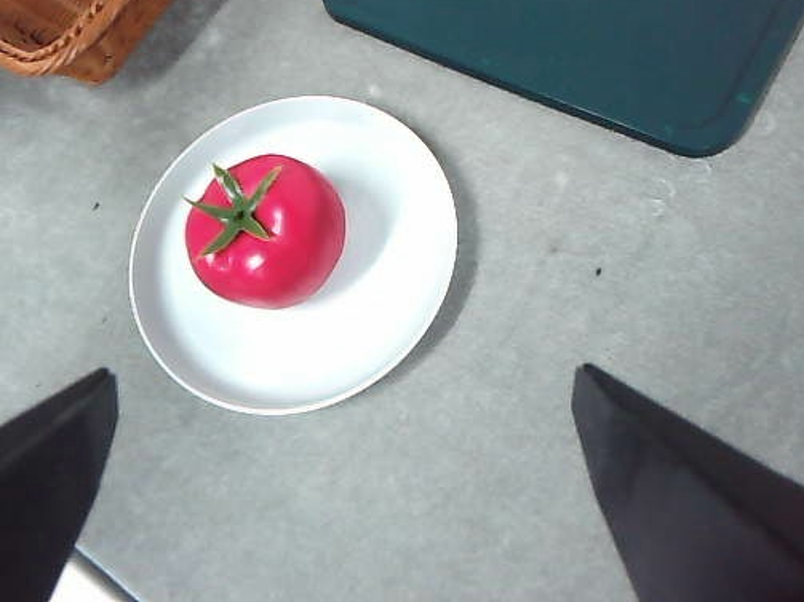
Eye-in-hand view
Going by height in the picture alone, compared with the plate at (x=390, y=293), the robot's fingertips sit lower.
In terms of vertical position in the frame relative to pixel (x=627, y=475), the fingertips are further up.
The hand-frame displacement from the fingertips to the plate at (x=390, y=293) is 2.4 cm to the right, 10.3 cm down and 23.5 cm forward.
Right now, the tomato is 22.7 cm from the gripper tips.
